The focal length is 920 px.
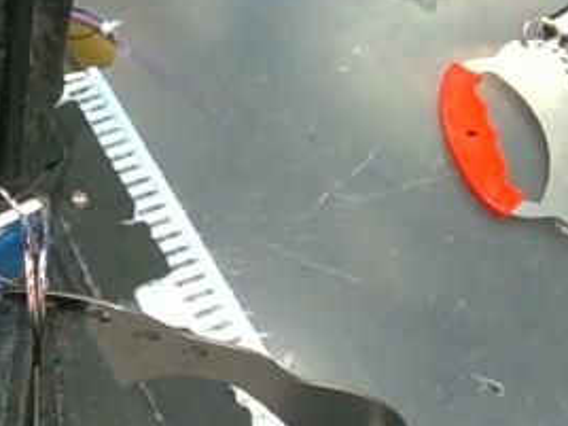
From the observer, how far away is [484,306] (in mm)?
531

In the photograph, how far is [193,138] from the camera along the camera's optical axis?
0.58 m

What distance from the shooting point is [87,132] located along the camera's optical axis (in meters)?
0.57

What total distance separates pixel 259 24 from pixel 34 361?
0.55 metres

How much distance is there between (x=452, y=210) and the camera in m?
0.57

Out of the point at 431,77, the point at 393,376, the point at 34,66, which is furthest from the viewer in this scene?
the point at 431,77

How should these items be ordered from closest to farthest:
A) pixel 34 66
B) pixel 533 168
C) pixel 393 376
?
pixel 34 66
pixel 393 376
pixel 533 168

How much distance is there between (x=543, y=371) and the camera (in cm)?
51.1

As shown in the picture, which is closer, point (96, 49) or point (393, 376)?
point (393, 376)

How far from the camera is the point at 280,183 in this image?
56.7 cm

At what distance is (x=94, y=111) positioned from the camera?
0.59 metres

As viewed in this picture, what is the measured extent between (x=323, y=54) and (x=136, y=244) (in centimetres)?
19.4

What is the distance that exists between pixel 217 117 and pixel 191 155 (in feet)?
0.12

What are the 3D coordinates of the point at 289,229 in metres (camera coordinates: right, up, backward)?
(0.001, -0.010, -0.547)

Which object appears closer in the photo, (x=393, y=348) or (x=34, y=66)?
(x=34, y=66)

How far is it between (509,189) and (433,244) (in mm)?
58

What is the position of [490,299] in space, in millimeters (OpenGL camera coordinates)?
(105, -46, -533)

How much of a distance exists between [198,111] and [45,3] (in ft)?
1.60

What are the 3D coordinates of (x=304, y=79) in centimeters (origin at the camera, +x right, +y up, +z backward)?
(1.0, 8.7, -61.9)

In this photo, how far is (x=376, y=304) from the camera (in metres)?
0.52

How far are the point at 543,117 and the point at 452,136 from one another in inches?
2.20

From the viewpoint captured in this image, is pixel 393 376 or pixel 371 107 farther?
pixel 371 107

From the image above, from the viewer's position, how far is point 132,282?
1.686ft
